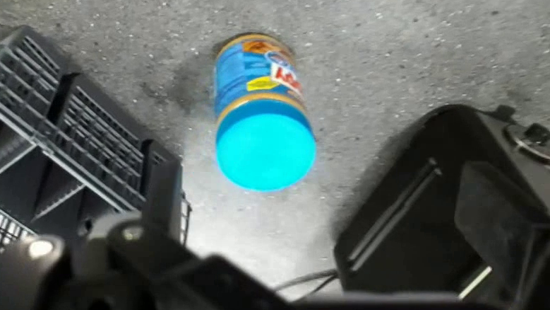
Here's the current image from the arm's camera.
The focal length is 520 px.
the lid_width:
2.8 inches.
depth of the lid:
14.2 inches.
